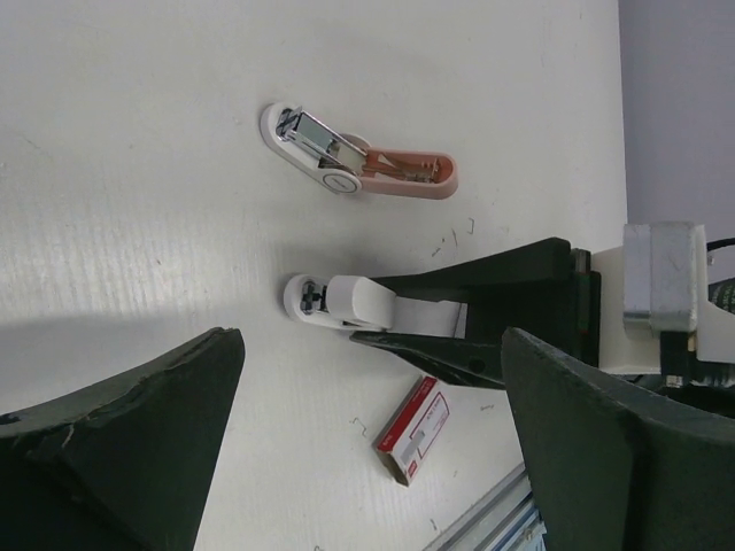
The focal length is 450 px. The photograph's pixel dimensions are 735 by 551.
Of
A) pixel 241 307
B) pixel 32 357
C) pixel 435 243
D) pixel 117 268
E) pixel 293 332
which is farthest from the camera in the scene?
pixel 435 243

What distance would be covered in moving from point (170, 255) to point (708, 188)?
2.486 ft

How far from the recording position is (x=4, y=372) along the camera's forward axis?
0.164 m

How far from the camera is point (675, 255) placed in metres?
0.165

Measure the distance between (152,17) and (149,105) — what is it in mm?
40

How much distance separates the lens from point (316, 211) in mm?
268

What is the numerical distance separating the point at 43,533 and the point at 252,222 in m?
0.184

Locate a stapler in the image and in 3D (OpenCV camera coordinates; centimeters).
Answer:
(343, 303), at (-1.2, 1.2, 22.4)

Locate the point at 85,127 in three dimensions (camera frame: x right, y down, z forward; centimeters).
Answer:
(-11.6, -6.2, 18.2)

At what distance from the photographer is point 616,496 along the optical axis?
0.254ft

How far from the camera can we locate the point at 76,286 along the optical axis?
181 millimetres

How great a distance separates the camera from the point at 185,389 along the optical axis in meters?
0.108

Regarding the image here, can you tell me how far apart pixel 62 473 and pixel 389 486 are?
0.279m

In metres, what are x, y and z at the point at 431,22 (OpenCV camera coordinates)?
(0.049, -0.200, 0.346)

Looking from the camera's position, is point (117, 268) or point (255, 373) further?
point (255, 373)

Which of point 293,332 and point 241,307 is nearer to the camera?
point 241,307

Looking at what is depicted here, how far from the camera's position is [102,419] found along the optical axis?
76mm

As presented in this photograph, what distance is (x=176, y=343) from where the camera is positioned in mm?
209
